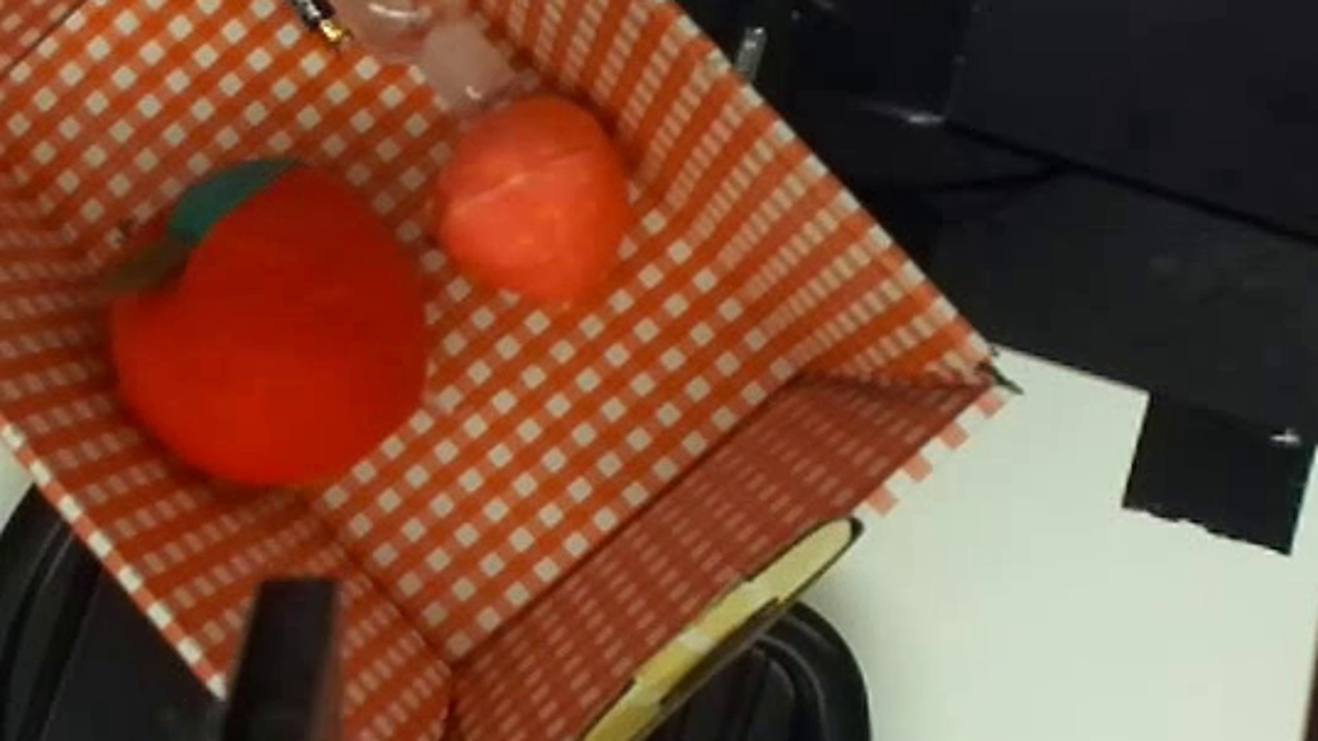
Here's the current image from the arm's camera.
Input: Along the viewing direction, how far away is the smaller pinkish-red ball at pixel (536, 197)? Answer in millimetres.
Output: 448 millimetres
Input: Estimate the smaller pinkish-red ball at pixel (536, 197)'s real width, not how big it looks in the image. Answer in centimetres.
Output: 4.9 centimetres
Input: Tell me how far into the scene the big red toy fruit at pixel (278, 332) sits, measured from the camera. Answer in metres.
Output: 0.429 metres
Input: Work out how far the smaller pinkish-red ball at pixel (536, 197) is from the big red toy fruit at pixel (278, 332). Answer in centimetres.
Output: 7.4 centimetres
